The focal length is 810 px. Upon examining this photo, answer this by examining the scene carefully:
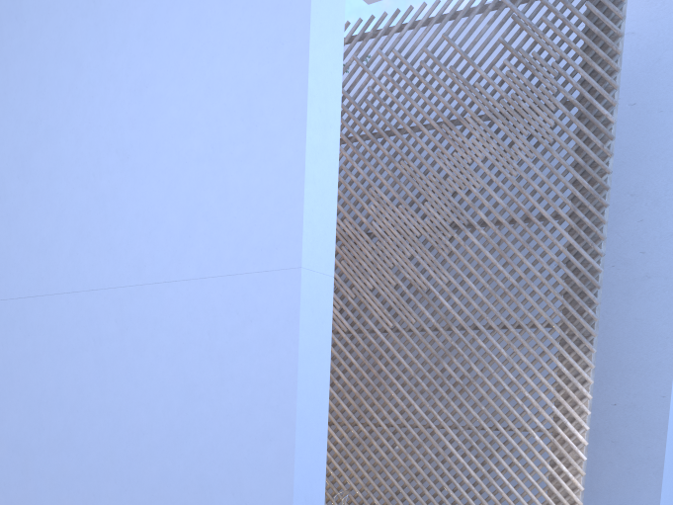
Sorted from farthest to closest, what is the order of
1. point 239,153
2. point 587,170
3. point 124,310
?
point 587,170 > point 124,310 > point 239,153

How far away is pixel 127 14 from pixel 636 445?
5217 millimetres

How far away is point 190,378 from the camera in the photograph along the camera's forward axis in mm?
3037

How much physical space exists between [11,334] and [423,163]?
13.6 feet

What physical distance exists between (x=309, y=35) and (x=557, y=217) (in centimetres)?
404

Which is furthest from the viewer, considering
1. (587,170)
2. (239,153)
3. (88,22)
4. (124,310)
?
(587,170)

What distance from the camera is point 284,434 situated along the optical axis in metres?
2.75

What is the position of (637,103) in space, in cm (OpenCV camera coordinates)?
(239, -108, 746)

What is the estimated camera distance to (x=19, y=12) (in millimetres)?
3917

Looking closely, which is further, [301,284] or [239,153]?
[239,153]

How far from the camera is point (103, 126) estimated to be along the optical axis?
3.51 m

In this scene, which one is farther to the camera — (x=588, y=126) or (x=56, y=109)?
(x=588, y=126)

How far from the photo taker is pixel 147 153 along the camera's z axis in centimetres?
334

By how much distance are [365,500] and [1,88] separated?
425cm

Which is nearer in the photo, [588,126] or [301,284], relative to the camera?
[301,284]

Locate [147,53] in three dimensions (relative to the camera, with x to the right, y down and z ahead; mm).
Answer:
(-706, -688, 3414)

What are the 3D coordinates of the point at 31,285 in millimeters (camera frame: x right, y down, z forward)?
(-1331, 132, 3656)

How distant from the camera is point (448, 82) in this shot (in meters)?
8.50

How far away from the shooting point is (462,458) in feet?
21.1

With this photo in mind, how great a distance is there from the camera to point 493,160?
6.83 m

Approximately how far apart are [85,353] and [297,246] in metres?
1.13

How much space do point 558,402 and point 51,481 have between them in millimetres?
4100

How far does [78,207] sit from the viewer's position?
139 inches
